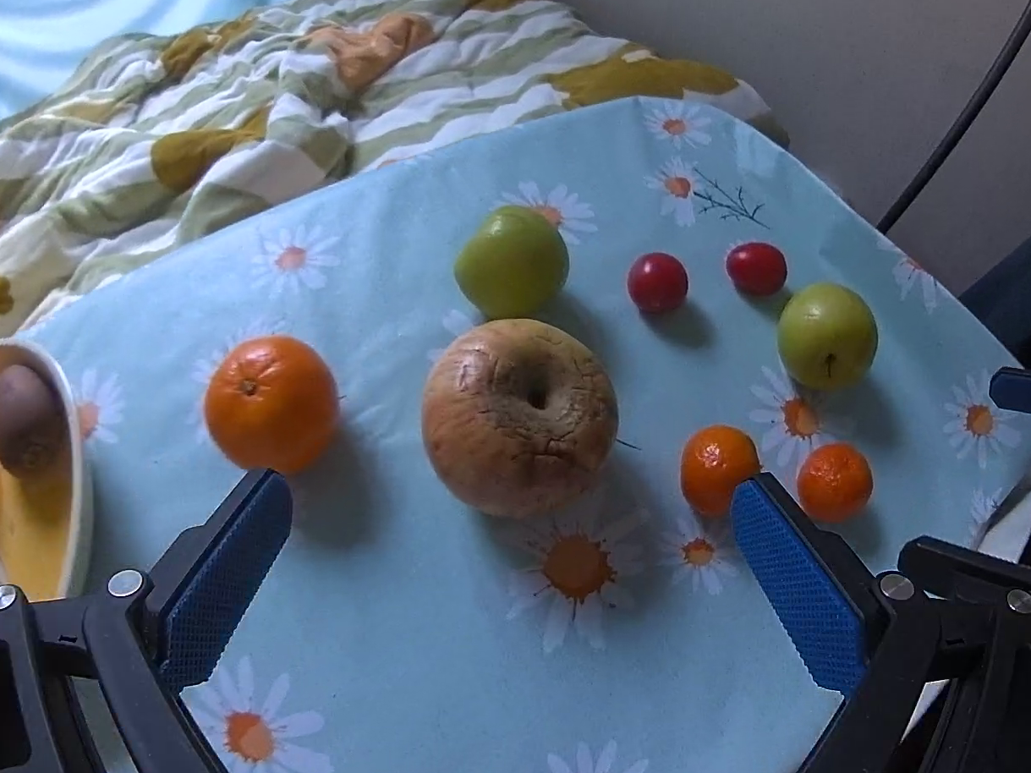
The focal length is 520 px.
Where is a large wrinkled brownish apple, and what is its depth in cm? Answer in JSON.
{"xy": [519, 403], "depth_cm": 16.7}
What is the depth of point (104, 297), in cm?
25.4
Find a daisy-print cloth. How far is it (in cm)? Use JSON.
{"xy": [458, 705], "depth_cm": 15.5}
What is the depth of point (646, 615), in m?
0.178
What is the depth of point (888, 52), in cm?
51.8
